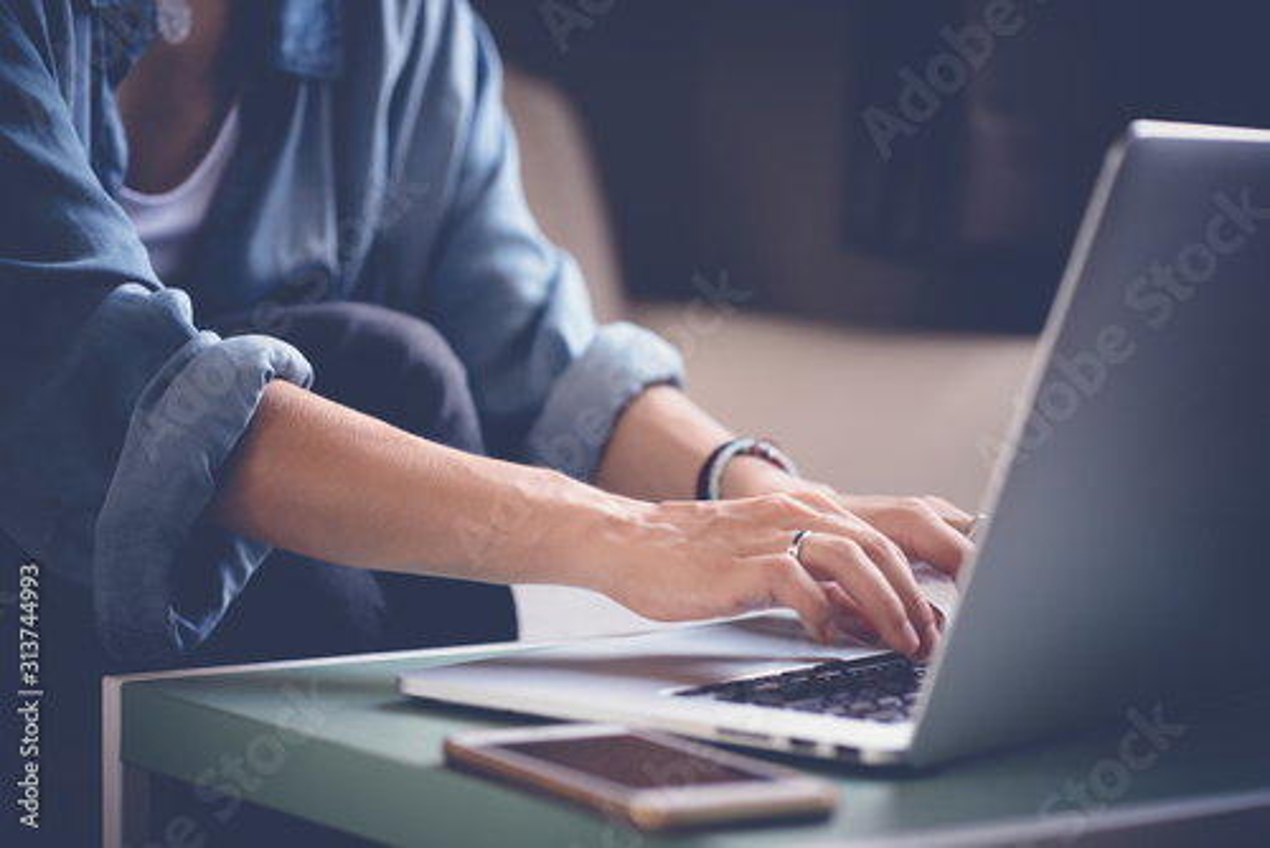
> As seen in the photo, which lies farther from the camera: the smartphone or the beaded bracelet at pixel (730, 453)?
The beaded bracelet
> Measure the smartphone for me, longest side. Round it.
Around 13 cm
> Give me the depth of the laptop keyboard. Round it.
Around 93 cm
